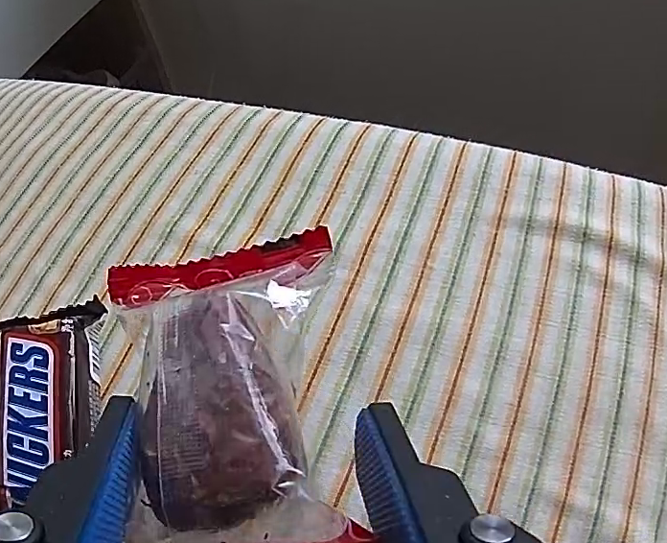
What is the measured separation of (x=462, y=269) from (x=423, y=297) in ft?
0.05

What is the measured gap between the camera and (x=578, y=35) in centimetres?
50.6

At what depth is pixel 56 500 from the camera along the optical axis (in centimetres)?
7.8

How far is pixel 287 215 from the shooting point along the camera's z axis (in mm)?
196

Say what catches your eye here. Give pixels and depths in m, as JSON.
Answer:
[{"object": "dark brown cake", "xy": [218, 428], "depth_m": 0.102}]

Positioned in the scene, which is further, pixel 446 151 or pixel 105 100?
pixel 105 100

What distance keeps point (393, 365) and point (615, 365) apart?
65mm

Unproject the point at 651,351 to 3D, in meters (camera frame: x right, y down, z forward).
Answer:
(0.094, 0.023, 0.154)

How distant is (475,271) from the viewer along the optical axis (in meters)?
0.18

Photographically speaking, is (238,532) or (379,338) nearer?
(238,532)

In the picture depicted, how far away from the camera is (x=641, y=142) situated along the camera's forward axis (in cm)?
56.5

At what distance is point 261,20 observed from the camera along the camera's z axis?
2.056 feet

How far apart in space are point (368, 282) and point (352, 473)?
0.191ft

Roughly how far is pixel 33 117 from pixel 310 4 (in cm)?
42.3

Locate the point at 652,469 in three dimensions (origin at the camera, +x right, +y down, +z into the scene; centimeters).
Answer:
(8.6, 5.1, 13.5)

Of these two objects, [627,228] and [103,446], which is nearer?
[103,446]

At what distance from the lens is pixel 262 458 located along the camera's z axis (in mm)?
99

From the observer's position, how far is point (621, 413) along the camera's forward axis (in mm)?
145
